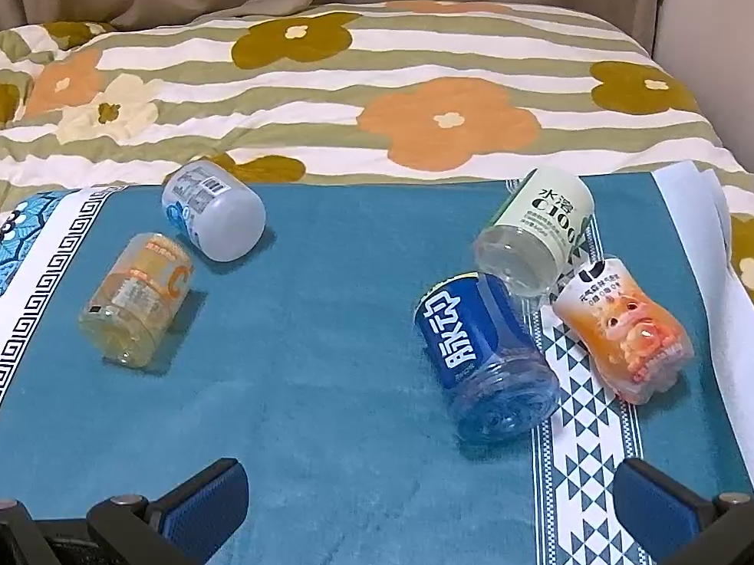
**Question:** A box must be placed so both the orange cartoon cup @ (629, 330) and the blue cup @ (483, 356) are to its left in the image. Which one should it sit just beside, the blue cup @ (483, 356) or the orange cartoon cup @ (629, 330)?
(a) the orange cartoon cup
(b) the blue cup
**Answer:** (a)

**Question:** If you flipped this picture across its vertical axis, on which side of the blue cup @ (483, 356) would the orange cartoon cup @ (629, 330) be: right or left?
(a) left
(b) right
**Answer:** (a)

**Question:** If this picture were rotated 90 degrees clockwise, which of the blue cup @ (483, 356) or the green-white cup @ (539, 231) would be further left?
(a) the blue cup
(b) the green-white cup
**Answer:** (a)

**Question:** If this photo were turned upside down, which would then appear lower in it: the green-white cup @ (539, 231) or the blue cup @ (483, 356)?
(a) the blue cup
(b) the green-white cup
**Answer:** (b)

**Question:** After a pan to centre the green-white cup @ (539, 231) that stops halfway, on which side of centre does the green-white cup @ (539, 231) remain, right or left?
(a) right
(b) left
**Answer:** (a)

